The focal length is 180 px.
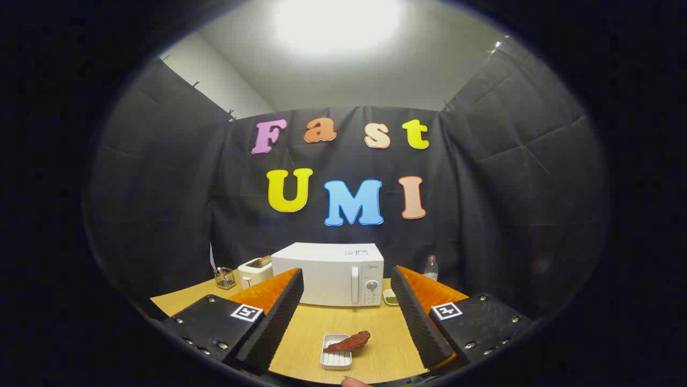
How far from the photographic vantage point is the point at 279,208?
1005 mm

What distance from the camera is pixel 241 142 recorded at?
1072 mm

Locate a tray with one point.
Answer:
(335, 356)

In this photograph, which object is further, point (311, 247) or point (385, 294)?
point (311, 247)

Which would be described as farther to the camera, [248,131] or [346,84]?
[346,84]

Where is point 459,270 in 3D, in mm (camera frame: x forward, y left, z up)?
(827, -662, -479)

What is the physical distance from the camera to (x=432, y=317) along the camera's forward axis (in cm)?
6.3

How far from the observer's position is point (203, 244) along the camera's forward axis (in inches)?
32.10

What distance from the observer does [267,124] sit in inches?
44.25

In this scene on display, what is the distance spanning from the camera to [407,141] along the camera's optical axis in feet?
3.647

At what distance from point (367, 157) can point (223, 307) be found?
1.104 metres

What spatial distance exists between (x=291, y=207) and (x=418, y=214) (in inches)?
29.88

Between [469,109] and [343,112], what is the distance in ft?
2.956

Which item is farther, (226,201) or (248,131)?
(248,131)

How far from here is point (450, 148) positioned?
1.035 m

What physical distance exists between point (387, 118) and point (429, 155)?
435 millimetres

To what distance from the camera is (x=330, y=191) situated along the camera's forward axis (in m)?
1.029

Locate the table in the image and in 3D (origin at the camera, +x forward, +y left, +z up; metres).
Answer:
[306, 328], at (0.384, 0.128, -0.442)

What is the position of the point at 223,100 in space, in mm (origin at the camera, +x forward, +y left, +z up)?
(1258, 1400, 1277)
